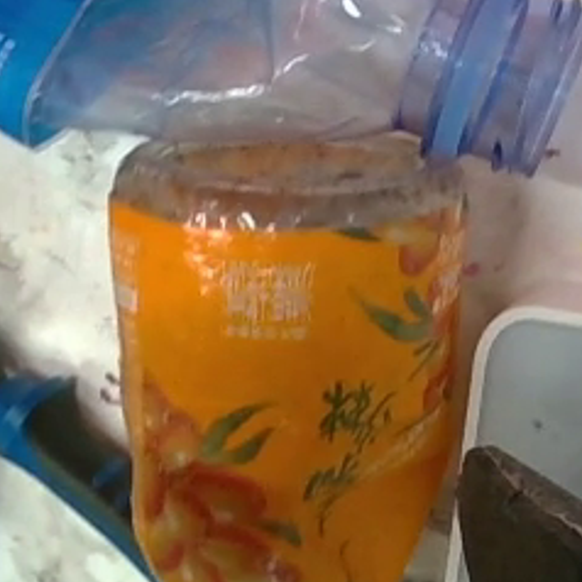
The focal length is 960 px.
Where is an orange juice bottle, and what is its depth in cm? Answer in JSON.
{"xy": [284, 272], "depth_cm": 14.4}
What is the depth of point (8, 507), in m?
0.269
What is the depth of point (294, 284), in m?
0.145
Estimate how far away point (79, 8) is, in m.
0.172
